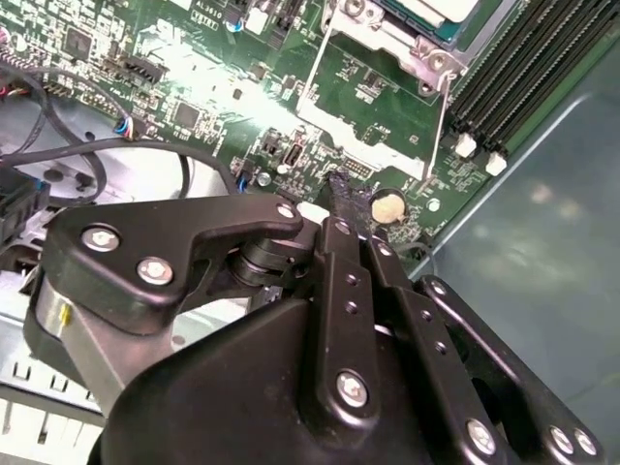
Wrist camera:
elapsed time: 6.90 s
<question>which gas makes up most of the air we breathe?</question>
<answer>nitrogen</answer>
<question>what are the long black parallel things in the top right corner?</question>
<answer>memory slots</answer>
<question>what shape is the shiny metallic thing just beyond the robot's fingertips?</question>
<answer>it's round and flat, like a coin.</answer>
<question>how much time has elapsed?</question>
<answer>6.90 s have elapsed.</answer>
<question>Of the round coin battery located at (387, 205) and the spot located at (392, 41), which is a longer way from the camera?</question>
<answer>the round coin battery</answer>
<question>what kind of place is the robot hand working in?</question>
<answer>inside an open computer case</answer>
